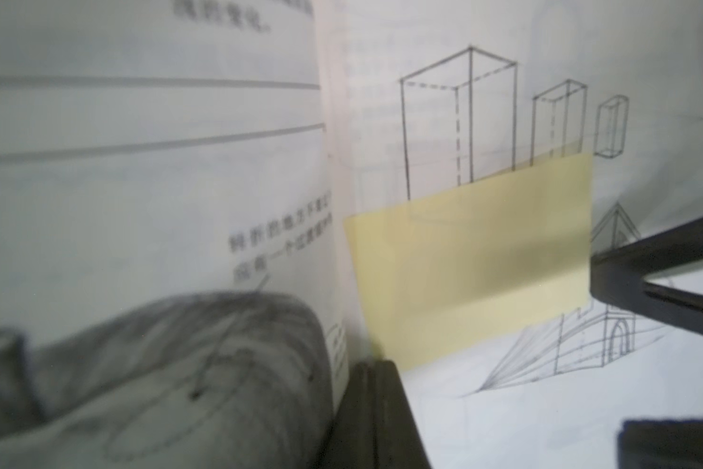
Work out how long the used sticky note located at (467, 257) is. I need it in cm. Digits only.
8.0
